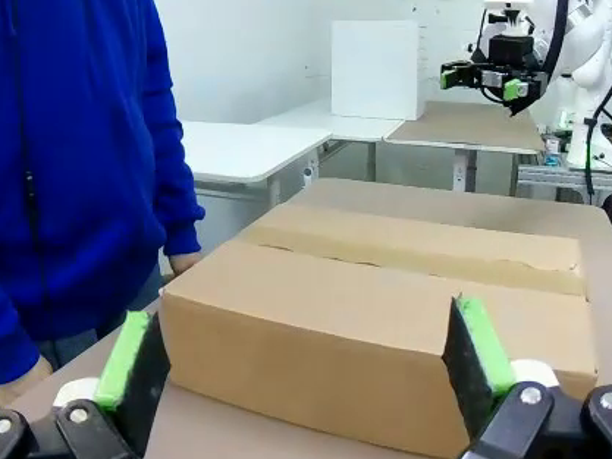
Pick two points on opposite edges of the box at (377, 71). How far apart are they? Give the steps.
True size ~ 42.4 cm
Edge pixels: (332, 71), (426, 71)
Size in pixels = 426 - 332 = 94 px
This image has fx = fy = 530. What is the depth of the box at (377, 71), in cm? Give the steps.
Distance from the camera = focal length * true size / size in pixels = 530 * 42.4 / 94 = 239.1 cm
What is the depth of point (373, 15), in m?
3.40
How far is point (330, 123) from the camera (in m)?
2.20
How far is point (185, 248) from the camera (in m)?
0.75
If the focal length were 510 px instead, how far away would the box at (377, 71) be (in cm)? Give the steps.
Distance from the camera = focal length * true size / size in pixels = 510 * 42.4 / 94 = 230.0 cm
